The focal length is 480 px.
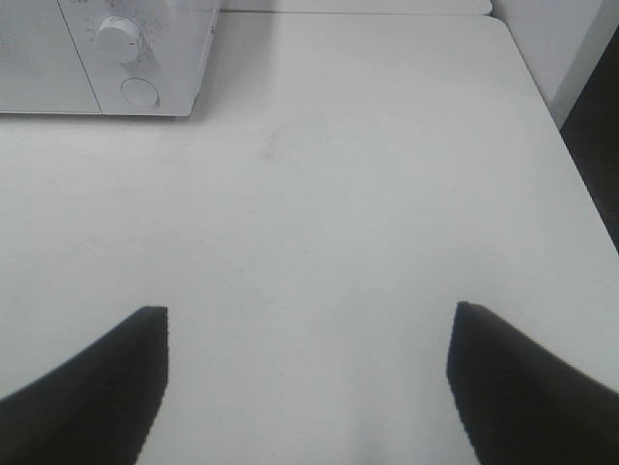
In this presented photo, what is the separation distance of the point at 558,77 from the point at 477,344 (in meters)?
0.54

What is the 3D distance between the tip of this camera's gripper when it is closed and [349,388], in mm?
243

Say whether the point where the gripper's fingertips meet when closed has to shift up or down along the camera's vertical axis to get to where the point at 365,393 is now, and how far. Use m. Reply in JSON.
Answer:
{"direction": "down", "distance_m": 0.096}

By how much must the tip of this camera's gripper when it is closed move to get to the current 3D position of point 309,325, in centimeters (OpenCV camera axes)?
(0.0, 5.5, 25.4)

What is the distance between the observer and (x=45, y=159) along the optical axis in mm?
490

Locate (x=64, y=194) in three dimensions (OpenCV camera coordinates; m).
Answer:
(-0.232, -0.018, 0.460)

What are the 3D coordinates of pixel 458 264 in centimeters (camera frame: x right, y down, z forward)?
(12.8, 4.4, 41.4)

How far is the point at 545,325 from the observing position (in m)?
0.38

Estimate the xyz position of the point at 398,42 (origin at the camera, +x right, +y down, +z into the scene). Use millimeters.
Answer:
(119, -226, 643)

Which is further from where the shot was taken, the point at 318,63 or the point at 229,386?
the point at 318,63

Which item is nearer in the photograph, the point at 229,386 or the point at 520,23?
the point at 229,386

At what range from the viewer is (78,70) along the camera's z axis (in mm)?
472

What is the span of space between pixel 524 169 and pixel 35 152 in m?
0.50

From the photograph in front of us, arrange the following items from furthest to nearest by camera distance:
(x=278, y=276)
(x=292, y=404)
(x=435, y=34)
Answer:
(x=435, y=34) → (x=278, y=276) → (x=292, y=404)

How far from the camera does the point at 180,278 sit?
0.40 meters

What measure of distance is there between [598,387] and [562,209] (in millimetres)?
423

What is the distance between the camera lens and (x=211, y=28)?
60.0cm

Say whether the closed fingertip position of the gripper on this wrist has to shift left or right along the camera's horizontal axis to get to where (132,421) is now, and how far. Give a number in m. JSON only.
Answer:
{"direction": "left", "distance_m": 0.035}

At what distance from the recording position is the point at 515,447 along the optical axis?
9.0 centimetres

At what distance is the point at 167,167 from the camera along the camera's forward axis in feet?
1.59

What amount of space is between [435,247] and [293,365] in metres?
0.16

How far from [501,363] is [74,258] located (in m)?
0.40

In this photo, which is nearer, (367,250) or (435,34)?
(367,250)

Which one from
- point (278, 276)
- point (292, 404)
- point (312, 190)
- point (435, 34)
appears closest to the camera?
point (292, 404)

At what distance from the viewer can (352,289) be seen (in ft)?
1.30

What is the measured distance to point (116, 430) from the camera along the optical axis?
0.09m

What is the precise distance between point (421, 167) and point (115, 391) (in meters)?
0.44
